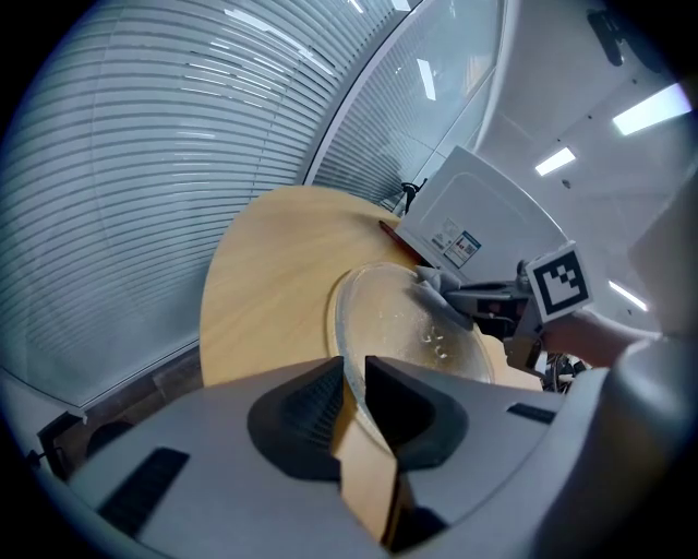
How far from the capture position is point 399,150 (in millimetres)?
759

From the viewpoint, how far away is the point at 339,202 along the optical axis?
0.411 meters

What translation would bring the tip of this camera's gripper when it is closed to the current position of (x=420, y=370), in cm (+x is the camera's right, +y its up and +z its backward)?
(3.2, 0.1, 2.7)

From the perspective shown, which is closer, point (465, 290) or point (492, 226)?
point (465, 290)

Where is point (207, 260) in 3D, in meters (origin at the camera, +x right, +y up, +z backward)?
(-0.423, 0.054, -0.397)

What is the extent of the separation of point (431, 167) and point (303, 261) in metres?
1.619

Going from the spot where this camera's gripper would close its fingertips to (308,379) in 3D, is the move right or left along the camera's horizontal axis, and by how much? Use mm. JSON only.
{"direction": "left", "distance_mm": 30}

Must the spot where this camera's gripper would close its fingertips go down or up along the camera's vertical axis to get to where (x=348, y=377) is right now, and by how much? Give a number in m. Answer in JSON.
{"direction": "down", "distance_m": 0.022}

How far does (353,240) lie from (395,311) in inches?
5.73

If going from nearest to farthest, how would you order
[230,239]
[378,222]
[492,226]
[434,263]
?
[230,239], [492,226], [434,263], [378,222]

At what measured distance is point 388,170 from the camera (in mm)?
852

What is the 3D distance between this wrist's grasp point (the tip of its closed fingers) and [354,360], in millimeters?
20

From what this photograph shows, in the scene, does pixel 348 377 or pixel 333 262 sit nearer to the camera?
pixel 348 377

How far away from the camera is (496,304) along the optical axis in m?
0.164

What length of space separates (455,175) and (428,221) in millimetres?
112

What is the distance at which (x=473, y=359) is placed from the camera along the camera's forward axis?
172 mm

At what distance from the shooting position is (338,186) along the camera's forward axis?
660 mm

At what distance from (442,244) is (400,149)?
789 millimetres

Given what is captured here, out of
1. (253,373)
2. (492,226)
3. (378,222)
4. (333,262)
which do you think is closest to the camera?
(253,373)

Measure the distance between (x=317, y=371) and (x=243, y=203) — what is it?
0.485 metres

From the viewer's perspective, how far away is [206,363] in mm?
68

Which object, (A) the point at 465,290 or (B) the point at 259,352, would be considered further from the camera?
(A) the point at 465,290

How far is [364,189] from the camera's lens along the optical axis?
2.736ft

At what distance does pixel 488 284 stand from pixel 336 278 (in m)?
0.232

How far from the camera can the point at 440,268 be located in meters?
0.328

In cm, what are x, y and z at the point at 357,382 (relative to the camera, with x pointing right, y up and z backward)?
(0.5, -8.0, -11.3)

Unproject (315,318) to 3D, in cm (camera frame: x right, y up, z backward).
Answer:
(-2.8, -3.2, -12.9)
